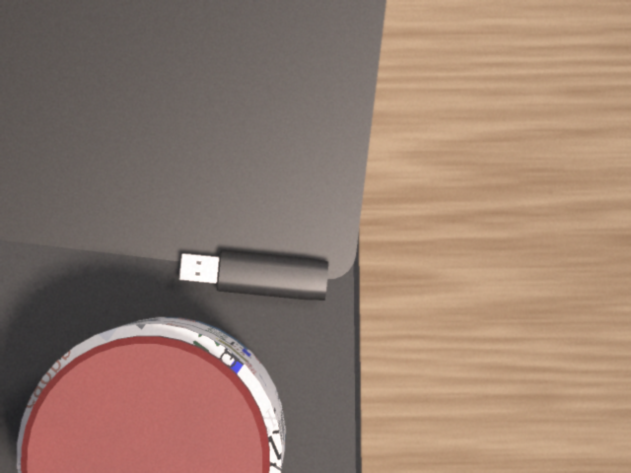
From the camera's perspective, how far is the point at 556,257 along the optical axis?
5.725 feet

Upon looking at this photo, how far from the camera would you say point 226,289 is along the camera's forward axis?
0.877m

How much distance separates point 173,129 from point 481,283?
0.873m

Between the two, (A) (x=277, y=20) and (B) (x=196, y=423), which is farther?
(A) (x=277, y=20)

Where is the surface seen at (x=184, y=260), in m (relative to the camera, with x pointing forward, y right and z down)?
(0.878, -0.042, 0.008)

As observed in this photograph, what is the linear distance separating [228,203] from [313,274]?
0.122 feet

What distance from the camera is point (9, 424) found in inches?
34.91

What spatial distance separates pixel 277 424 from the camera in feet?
2.571

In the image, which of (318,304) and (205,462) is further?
(318,304)

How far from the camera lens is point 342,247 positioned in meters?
0.887

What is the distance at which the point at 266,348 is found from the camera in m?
0.887

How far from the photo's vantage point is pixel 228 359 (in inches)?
30.79

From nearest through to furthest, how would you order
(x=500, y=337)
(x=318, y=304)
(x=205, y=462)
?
(x=205, y=462), (x=318, y=304), (x=500, y=337)

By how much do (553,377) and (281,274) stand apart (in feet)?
2.910

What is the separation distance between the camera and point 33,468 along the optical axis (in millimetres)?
764

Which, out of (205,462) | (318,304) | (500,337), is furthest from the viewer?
(500,337)

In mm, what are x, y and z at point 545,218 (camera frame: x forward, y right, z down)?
(1745, 146, -12)

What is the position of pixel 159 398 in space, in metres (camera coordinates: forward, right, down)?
(0.764, -0.043, 0.045)

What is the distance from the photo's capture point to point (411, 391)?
1.744 metres

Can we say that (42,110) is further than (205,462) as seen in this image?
Yes

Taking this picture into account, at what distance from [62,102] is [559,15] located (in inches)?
35.28

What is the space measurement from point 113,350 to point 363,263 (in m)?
0.985

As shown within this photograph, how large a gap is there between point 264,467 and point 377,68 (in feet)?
0.571
